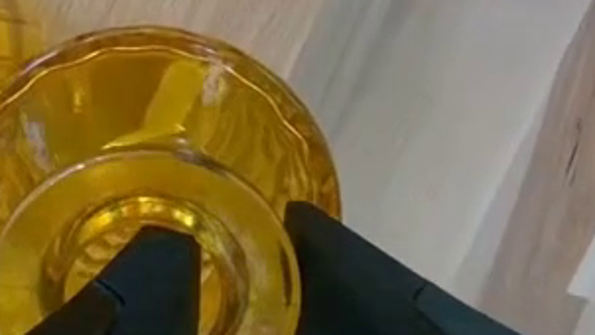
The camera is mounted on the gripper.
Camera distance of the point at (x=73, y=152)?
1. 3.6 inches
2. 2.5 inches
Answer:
1
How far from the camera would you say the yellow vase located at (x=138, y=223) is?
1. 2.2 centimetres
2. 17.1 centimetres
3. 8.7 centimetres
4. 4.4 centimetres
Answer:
3
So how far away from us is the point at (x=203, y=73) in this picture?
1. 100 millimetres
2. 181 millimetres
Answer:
1
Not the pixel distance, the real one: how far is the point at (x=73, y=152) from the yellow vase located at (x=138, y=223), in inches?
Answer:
0.6 inches
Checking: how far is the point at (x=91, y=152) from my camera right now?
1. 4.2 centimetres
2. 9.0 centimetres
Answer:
2
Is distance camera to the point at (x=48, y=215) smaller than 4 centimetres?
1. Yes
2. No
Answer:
2
